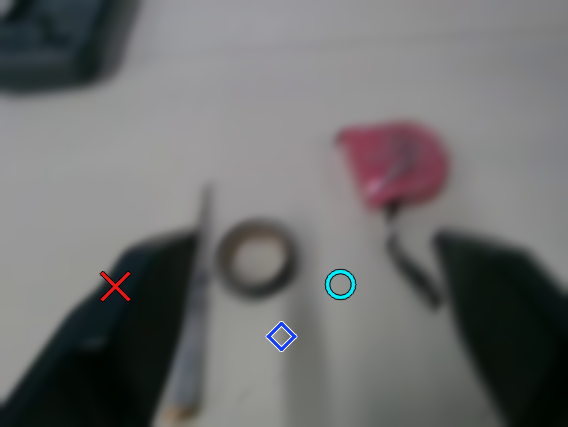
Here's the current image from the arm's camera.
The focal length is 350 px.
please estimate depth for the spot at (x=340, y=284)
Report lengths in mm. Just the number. 185
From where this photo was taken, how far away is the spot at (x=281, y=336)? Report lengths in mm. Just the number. 171
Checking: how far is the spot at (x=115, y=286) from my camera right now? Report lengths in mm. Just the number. 64
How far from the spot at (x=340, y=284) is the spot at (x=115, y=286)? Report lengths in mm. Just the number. 138
